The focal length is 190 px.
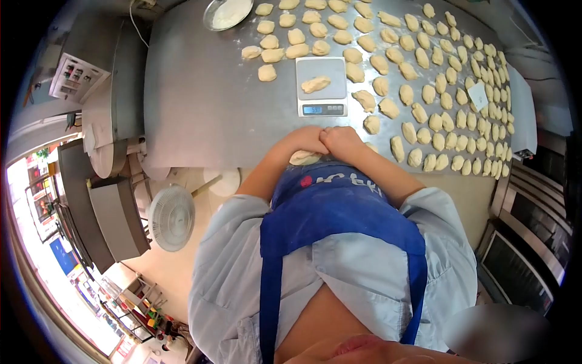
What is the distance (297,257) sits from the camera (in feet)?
0.680

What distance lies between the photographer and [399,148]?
51.9 centimetres

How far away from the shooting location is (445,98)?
43.5 cm

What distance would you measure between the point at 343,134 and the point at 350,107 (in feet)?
0.500

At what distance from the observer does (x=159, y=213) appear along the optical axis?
2.215ft

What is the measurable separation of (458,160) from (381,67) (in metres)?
0.451

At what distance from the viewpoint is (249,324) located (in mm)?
154

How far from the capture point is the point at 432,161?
513mm

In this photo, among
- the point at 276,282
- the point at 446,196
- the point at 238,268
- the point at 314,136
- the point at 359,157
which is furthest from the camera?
the point at 314,136

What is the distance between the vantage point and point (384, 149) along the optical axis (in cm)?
54.7

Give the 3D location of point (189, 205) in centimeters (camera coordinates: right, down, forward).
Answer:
(-54.9, 14.5, 88.5)

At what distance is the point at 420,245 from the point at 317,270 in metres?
0.131

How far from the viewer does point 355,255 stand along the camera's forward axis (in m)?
0.195

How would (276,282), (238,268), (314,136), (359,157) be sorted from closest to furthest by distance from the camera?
(276,282) → (238,268) → (359,157) → (314,136)

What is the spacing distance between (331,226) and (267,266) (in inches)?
3.35

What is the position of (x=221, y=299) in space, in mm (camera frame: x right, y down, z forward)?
(-88, 148, 183)

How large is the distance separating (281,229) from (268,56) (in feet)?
1.687

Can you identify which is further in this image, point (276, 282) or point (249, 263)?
point (249, 263)

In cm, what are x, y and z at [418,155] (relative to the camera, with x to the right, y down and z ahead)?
(41.5, -7.5, 51.3)

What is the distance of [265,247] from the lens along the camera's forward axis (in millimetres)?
220

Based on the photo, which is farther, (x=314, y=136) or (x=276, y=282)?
(x=314, y=136)

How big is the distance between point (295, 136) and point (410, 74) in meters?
0.431

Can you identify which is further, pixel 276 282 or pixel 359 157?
pixel 359 157
